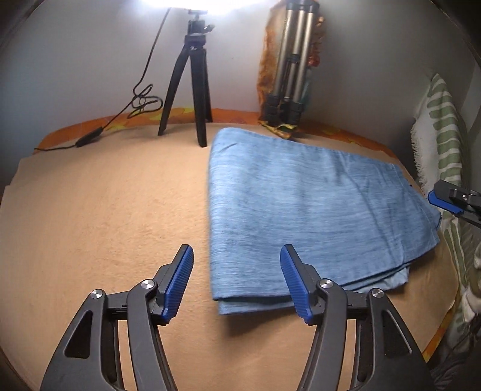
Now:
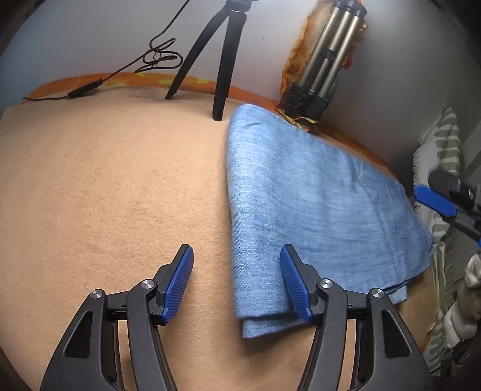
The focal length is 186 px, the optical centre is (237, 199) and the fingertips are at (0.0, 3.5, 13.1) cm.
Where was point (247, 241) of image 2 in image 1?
[217, 244]
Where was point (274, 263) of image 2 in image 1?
[243, 259]
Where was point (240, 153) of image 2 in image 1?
[216, 176]
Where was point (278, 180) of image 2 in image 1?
[252, 191]
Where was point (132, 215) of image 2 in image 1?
[142, 236]
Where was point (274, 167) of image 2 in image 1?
[247, 181]
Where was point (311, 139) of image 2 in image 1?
[290, 144]
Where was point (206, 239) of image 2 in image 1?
[197, 246]
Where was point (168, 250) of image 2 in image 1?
[170, 257]
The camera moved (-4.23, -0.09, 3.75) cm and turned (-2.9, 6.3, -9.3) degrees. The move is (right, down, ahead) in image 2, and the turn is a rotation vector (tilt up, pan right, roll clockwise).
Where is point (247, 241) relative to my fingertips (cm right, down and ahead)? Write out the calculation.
Match in image 1: (217, 244)
Lens distortion: small
Corrected for the turn = (217, 244) rotated by (2.9, -6.3, 9.3) degrees = (190, 229)
Disparity in x = 190 - 247 = -57 px
Pixels from centre = 190 - 237 = -47 px
Depth = (focal length * move right - pixels from centre * move ahead) / disparity = (186 * (-4.23) - (-47) * 3.75) / (-57) = (-786.78 - (-176.25)) / (-57) = -610.53 / (-57) = 10.7 cm
Right of the camera = (x - centre x) * depth / focal length = (247 - 237) * 10.7 / 186 = 0.6 cm
Down from the camera = (y - centre y) * depth / focal length = (241 - 199) * 10.7 / 186 = 2.4 cm
Offset = (right, down, depth) - fingertips = (0.6, 2.4, 10.7) - (0.0, 3.5, 13.1) = (0.6, -1.1, -2.4) cm
Between the fingers? maybe
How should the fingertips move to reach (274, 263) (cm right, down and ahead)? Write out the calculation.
Match in image 1: (243, 259)
Lens distortion: small
Corrected for the turn = (243, 259) rotated by (2.9, -6.3, 9.3) degrees = (214, 248)
Disparity in x = 214 - 274 = -60 px
Pixels from centre = 214 - 237 = -23 px
Depth = (focal length * move right - pixels from centre * move ahead) / disparity = (186 * (-4.23) - (-23) * 3.75) / (-60) = (-786.78 - (-86.25)) / (-60) = -700.53 / (-60) = 11.7 cm
Right of the camera ≈ 2.5 cm
Down from the camera ≈ 4.3 cm
Offset = (right, down, depth) - fingertips = (2.5, 4.3, 11.7) - (0.0, 3.5, 13.1) = (2.5, 0.8, -1.4) cm
Between the fingers? maybe
